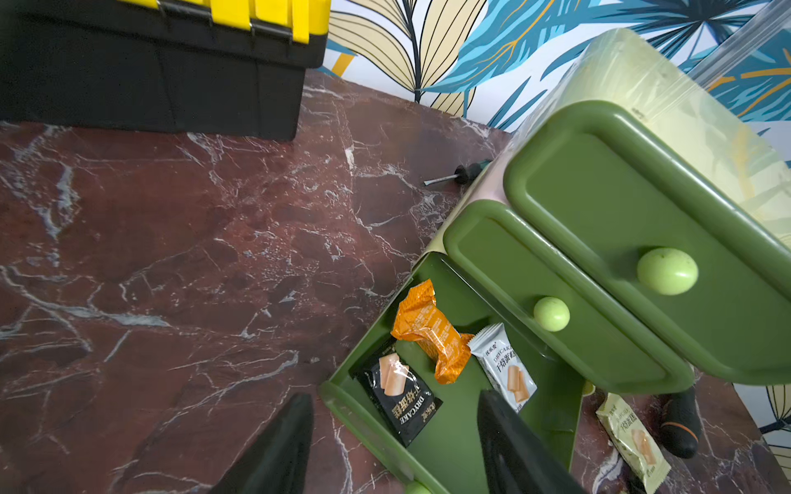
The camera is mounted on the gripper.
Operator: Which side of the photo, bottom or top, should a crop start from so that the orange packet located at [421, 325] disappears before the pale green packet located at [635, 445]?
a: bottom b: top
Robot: b: top
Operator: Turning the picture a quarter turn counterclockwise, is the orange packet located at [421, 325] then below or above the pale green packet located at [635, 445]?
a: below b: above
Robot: a: below
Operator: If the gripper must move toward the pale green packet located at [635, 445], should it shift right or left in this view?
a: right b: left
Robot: a: right
